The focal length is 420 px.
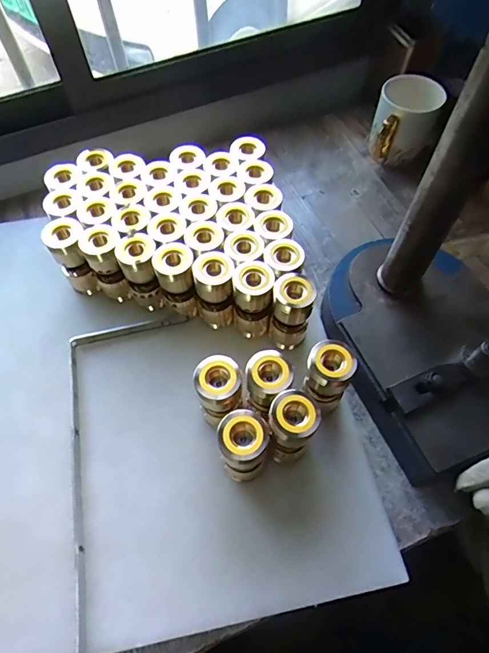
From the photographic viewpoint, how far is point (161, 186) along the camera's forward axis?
47.8cm

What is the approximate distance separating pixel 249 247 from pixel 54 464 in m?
0.290

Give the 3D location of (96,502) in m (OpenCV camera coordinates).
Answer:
(-0.138, 0.165, 0.390)

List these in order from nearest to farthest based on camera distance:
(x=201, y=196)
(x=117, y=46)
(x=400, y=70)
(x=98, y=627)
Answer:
(x=98, y=627), (x=201, y=196), (x=117, y=46), (x=400, y=70)

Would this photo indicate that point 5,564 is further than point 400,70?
No

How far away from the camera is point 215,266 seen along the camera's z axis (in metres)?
0.423

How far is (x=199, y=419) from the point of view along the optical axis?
435mm

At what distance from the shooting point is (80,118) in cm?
58.5

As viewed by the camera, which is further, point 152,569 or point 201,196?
point 201,196

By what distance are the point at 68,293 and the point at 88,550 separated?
0.284m

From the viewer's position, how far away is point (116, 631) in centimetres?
33.4

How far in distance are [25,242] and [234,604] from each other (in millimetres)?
481

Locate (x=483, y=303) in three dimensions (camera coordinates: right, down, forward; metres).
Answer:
(0.258, -0.025, 0.450)

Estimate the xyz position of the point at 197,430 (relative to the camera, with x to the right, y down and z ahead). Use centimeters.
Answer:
(-4.9, 10.8, 43.1)

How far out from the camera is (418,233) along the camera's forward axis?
39.1 centimetres

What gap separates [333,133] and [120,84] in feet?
1.071

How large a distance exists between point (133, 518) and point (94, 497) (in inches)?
1.68

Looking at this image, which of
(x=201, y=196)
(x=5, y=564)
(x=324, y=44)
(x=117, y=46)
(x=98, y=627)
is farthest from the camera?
(x=324, y=44)

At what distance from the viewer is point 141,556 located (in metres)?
0.369

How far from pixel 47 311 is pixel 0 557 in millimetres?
255

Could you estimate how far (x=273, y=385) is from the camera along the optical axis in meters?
0.352

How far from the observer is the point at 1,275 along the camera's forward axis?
1.723 feet

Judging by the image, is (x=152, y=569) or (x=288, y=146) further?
(x=288, y=146)
